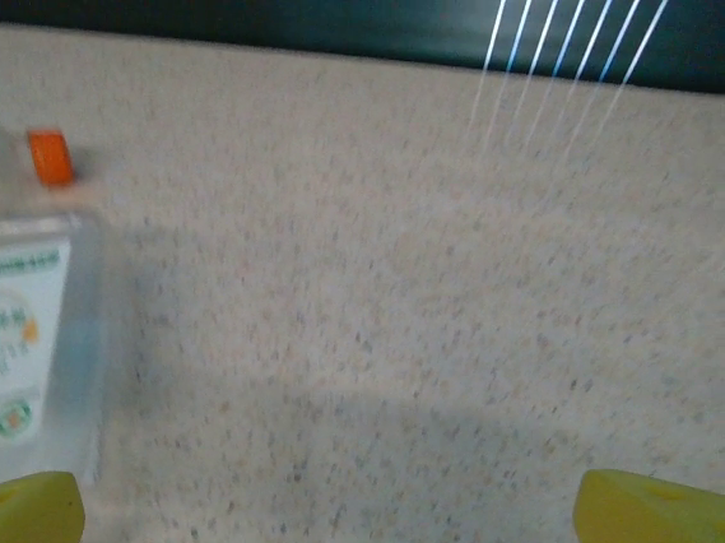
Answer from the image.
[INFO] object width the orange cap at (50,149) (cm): 2.0
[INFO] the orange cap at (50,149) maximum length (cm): 3.1
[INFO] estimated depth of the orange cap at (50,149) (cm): 28.4
